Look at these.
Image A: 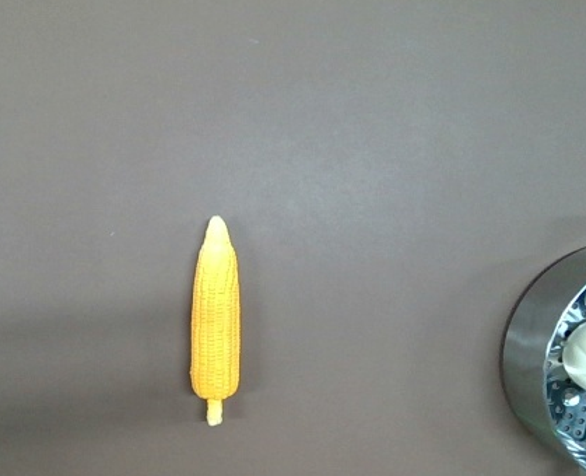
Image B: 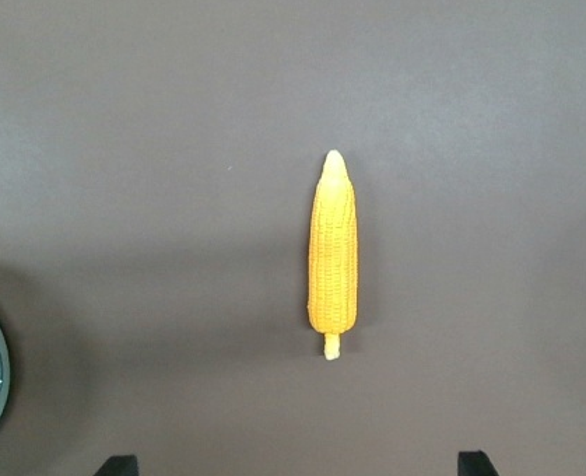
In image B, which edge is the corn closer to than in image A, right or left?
right
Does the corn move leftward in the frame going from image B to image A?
yes
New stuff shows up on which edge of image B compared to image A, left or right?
left
